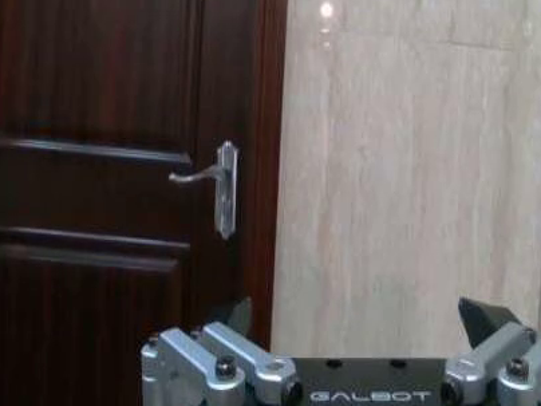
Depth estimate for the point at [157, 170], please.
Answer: 95.4cm.
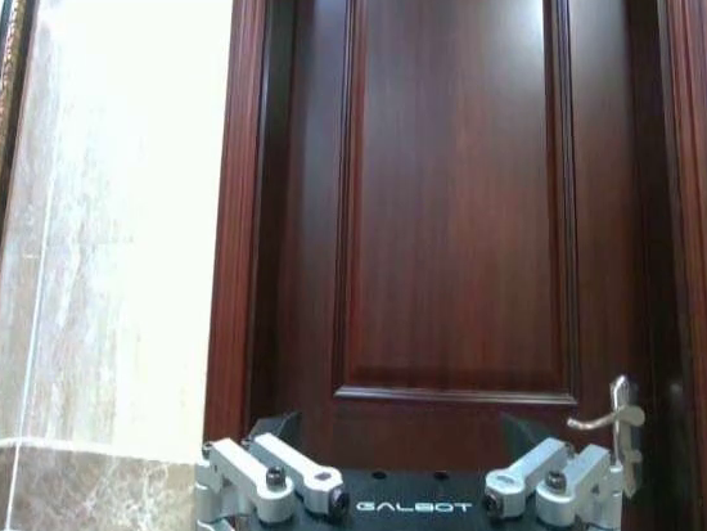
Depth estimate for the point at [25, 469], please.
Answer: 78.8cm.
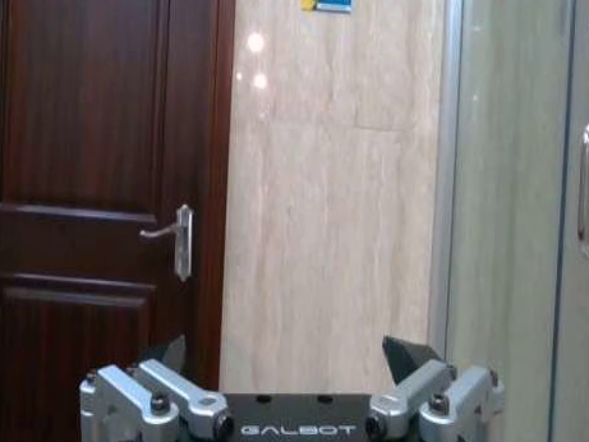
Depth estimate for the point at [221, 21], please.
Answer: 98.4cm.
